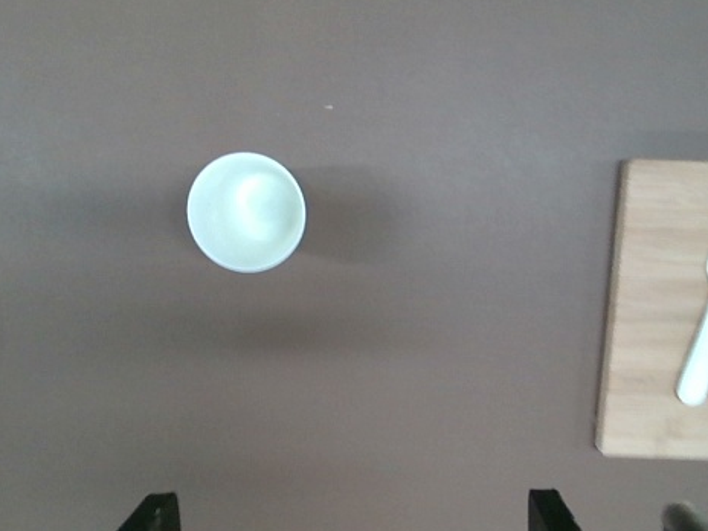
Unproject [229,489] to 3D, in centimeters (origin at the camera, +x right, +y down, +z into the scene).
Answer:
(-10.5, 19.1, 50.3)

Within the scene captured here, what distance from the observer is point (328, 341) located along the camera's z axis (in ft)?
1.576

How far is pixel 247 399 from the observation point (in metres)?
0.492

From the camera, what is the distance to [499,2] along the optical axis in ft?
1.434

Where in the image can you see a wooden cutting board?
[664, 313]

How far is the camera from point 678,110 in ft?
1.436

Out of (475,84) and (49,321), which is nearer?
(475,84)

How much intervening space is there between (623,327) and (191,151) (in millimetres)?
364

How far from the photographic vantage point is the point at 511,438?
0.480m

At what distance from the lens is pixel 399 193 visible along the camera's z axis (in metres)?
0.461

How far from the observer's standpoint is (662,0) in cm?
42.9

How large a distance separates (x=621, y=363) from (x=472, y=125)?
0.222 m

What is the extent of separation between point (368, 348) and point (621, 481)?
9.60 inches

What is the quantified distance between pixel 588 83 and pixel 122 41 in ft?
1.159

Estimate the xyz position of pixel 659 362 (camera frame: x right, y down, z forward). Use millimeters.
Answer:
(243, 77, 451)

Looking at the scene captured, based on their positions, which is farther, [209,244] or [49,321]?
[49,321]

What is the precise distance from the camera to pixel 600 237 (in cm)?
45.4
